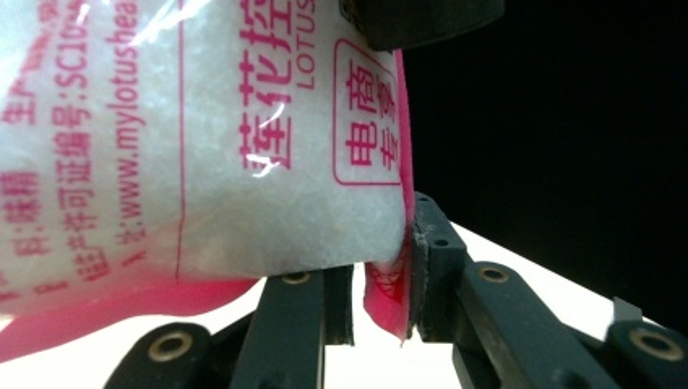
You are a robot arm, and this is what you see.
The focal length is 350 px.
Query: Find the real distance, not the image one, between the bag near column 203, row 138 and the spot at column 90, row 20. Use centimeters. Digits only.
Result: 2.3
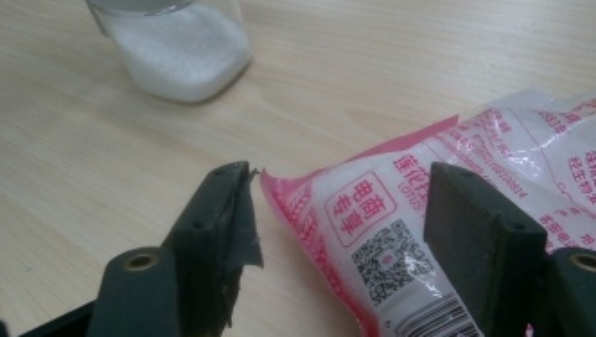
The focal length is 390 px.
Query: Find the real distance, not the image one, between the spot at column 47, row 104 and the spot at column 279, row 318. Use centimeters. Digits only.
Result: 24.0
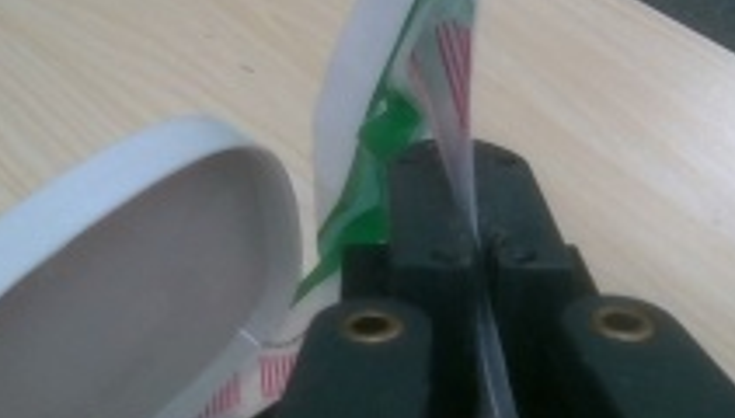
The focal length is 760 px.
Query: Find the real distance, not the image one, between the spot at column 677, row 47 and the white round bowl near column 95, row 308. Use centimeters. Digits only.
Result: 37.0
